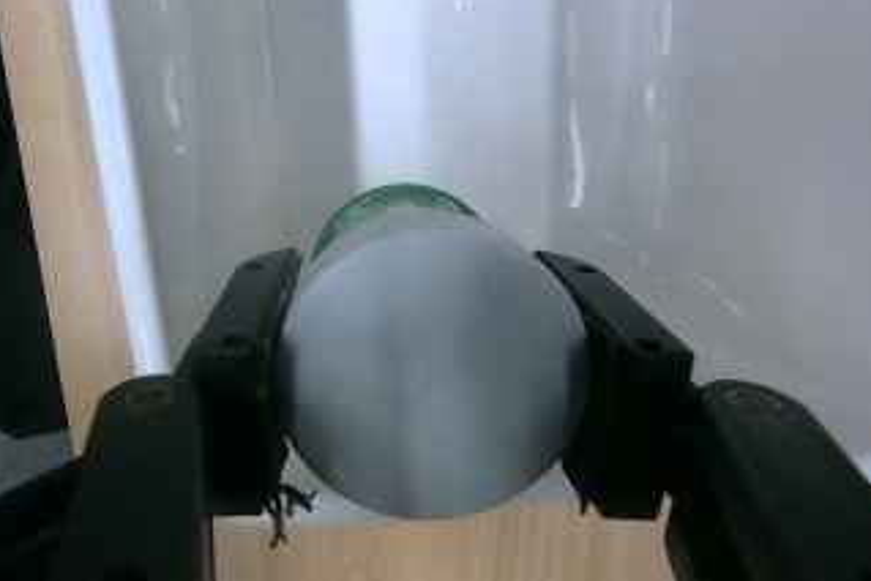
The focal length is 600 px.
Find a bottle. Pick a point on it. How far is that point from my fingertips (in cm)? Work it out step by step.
Where the fingertips would meet: at (400, 306), depth ≈ 11.2 cm
Bottle: at (432, 364), depth ≈ 8.0 cm
Forward = object depth − fingertip depth = 8.0 − 11.2 = -3.2 cm
Right of the fingertips ≈ 0.2 cm
Down from the fingertips ≈ 0.6 cm
Straight-line distance = √(forward² + right² + down²) = √((-3.2)² + 0.2² + 0.6²) = 3.3 cm
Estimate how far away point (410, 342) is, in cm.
8.0
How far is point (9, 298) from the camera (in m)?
0.283
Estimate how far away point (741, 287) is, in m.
0.248
